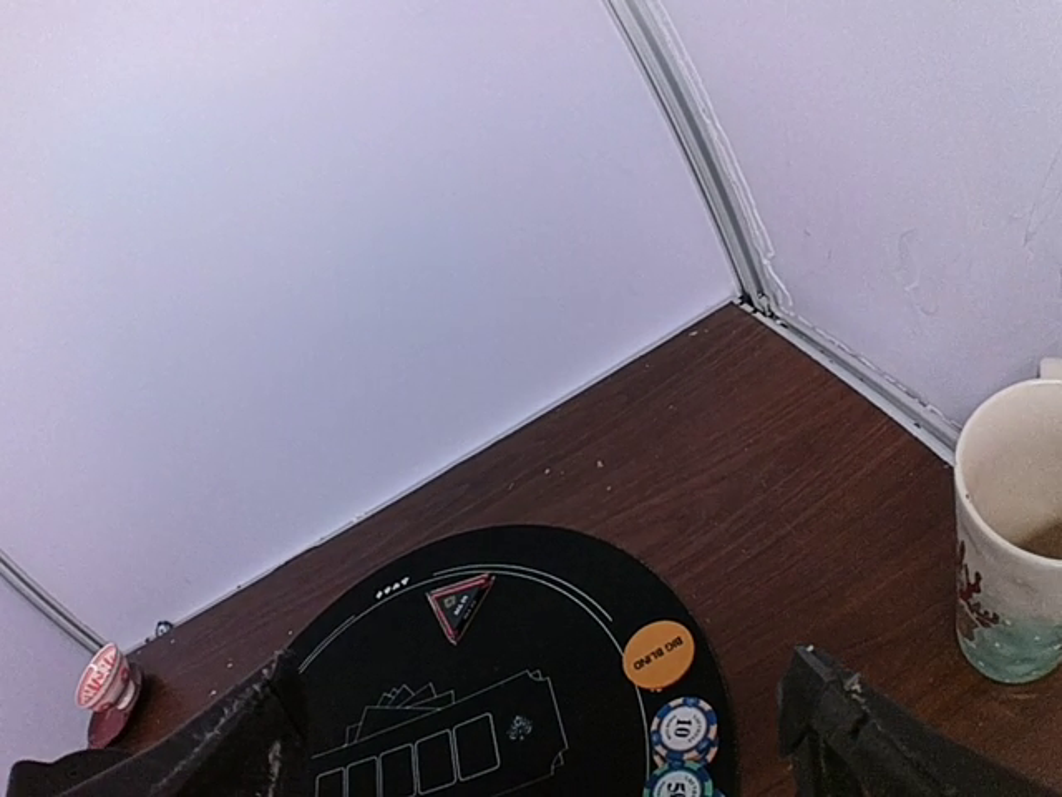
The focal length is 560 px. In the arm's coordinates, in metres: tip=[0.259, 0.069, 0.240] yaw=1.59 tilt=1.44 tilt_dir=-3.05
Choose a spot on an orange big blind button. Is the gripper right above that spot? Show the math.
Orange big blind button: at (657, 655)
Going straight down, the gripper lands: below the picture
Offset right in the picture ≈ -0.045 m
Offset up in the picture ≈ 0.140 m
Picture right, in the arm's axes = (cos(yaw), sin(yaw)) = (cos(1.59), sin(1.59)) = (-0.019, 1.000)
Picture up, in the arm's axes = (-sin(yaw), cos(yaw)) = (-1.000, -0.019)
Move = offset right × picture right + offset up × picture up = -0.045 × (-0.019, 1.000) + 0.140 × (-1.000, -0.019) = (-0.139, -0.048) m
New position = tip + move = (0.259, 0.069) + (-0.139, -0.048) = (0.120, 0.021) m
Distance to move = √((-0.139)² + (-0.048)²) = 0.147 m
Lined up (within 0.02 m)? 0.147 ≥ 0.02, so no
